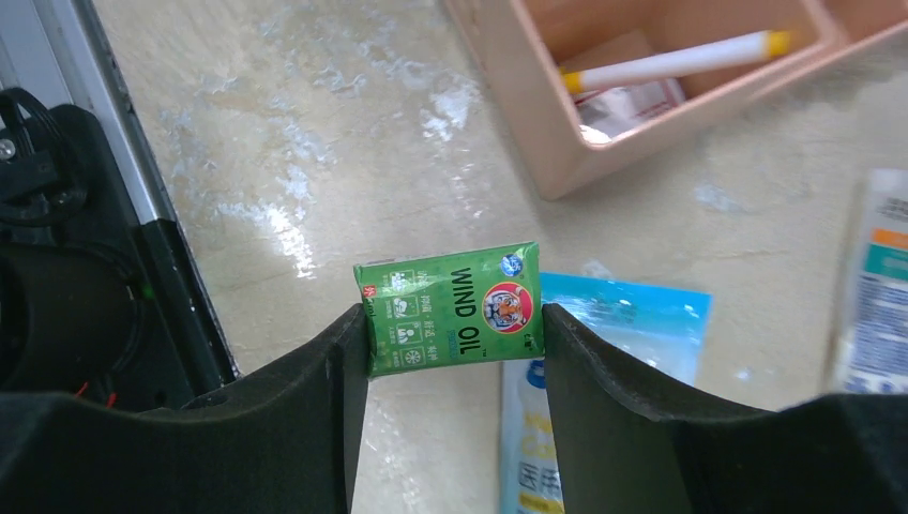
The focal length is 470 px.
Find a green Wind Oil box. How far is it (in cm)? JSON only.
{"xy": [450, 311], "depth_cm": 13.5}
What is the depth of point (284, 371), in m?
0.091
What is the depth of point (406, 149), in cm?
23.2
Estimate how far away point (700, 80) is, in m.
0.205
